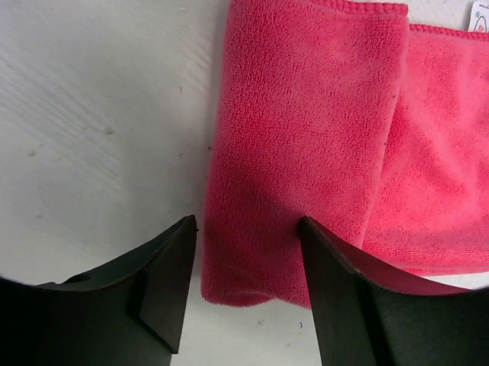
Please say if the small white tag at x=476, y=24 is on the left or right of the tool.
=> right
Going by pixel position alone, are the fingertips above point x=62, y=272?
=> yes
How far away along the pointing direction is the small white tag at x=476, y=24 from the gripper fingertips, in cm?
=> 10.2
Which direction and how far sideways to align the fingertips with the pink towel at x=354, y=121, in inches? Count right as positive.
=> 2.1
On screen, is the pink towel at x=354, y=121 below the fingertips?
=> no
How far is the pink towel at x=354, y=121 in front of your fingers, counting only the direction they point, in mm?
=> 37
